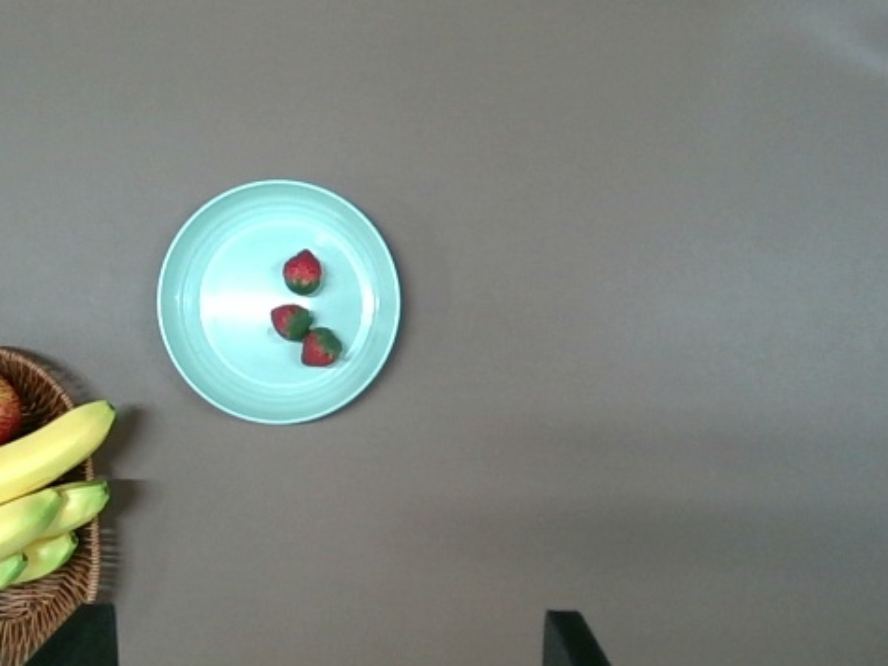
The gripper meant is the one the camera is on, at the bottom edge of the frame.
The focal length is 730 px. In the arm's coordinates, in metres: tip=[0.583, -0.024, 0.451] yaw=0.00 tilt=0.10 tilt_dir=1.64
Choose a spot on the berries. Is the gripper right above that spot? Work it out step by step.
Berries: pixel (303, 272)
Where the gripper would land: (371, 455)
Offset right in the picture ≈ -0.051 m
Offset up in the picture ≈ 0.152 m
Picture right, in the arm's axes = (cos(yaw), sin(yaw)) = (cos(0.00), sin(0.00)) = (1.000, 0.000)
Picture up, in the arm's axes = (-sin(yaw), cos(yaw)) = (0.000, 1.000)
Move = offset right × picture right + offset up × picture up = -0.051 × (1.000, 0.000) + 0.152 × (0.000, 1.000) = (-0.051, 0.152) m
New position = tip + move = (0.583, -0.024) + (-0.051, 0.152) = (0.532, 0.128) m
Length of the move = √((-0.051)² + 0.152²) = 0.160 m
Lined up (within 0.02 m)? 0.160 ≥ 0.02, so no
